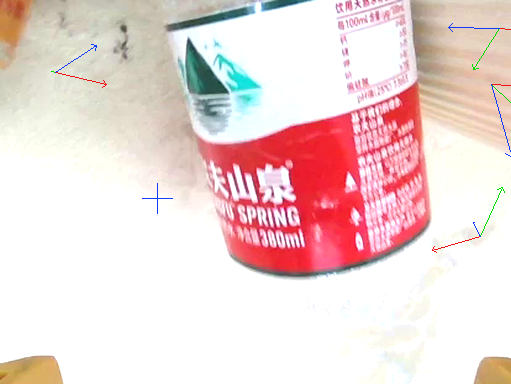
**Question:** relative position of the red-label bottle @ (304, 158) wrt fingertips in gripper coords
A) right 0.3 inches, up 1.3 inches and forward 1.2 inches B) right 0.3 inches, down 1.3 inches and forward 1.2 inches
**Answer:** A

